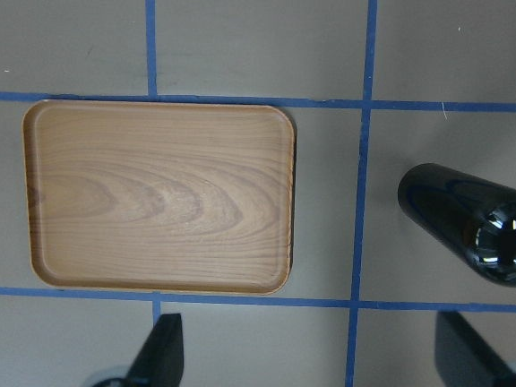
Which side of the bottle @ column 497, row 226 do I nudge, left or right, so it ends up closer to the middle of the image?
right
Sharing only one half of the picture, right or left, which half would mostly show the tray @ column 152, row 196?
left
